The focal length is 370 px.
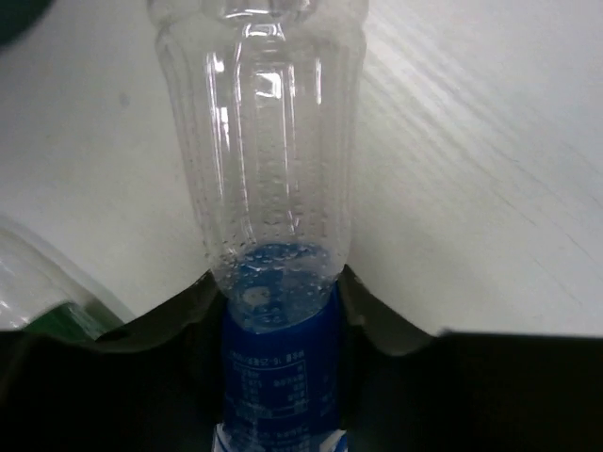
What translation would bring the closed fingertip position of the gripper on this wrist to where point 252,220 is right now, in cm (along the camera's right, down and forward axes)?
(-1.6, -2.1, 1.9)

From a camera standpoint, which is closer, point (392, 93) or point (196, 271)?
point (392, 93)

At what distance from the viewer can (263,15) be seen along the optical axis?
0.482 ft

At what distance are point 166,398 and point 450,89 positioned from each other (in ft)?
0.484

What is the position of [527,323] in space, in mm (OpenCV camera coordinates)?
(102, 42, 165)

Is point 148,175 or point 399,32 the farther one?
point 148,175

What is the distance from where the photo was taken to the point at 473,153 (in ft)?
0.501

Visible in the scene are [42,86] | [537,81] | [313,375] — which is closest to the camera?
[313,375]

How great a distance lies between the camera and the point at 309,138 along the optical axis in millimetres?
157

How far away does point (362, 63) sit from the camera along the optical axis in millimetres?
150

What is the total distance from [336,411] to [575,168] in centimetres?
13.4

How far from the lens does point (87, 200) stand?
0.178m

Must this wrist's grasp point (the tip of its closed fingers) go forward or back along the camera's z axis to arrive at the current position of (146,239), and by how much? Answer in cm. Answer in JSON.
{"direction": "forward", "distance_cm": 3.0}

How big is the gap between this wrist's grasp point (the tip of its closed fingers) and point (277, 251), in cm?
2.4

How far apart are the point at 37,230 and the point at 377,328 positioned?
18.2 cm

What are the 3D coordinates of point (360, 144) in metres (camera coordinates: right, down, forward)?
(0.025, -0.037, 0.157)

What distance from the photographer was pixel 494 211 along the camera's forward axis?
157 mm

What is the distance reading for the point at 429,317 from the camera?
0.170 metres

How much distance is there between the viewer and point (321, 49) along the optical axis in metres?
0.148

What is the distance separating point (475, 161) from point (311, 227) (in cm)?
7.5

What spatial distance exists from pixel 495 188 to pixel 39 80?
0.689 feet

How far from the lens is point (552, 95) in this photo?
0.474 ft

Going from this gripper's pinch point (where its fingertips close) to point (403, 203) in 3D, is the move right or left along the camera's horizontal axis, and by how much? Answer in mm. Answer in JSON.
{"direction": "right", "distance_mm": 51}

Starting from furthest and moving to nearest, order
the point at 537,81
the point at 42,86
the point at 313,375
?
the point at 42,86
the point at 537,81
the point at 313,375

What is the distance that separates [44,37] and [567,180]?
235mm

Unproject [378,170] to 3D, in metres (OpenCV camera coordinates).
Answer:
(0.033, -0.026, 0.159)
